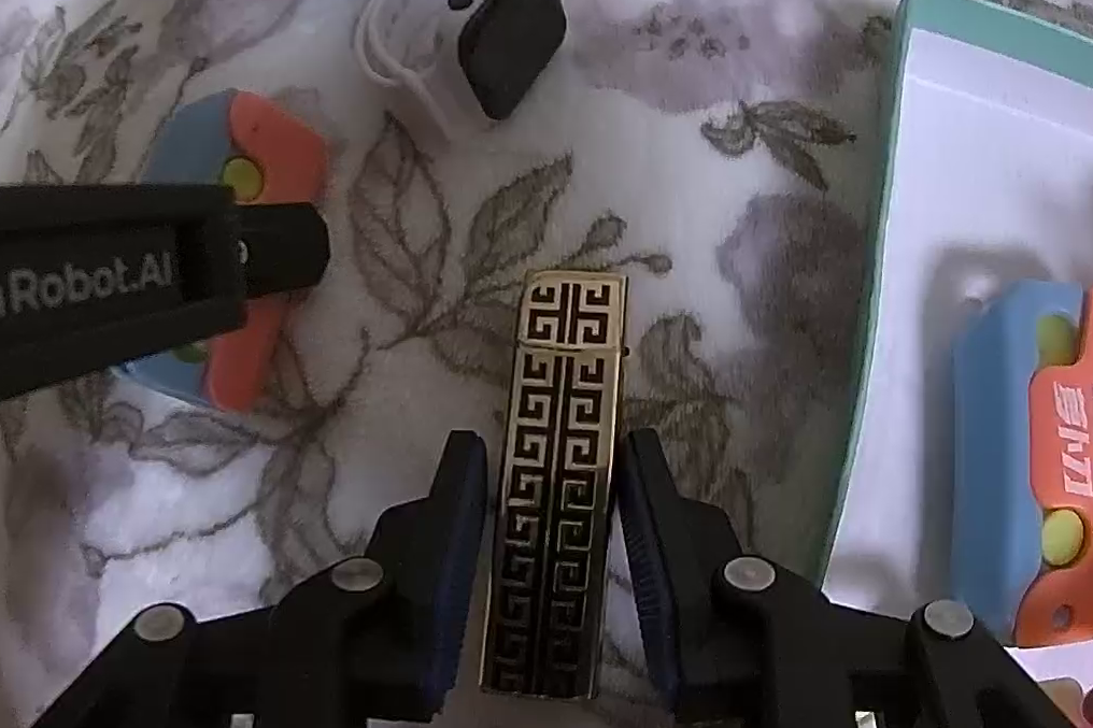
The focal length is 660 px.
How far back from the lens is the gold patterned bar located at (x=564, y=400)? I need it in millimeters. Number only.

114

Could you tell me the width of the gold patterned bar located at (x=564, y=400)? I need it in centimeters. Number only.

1.9

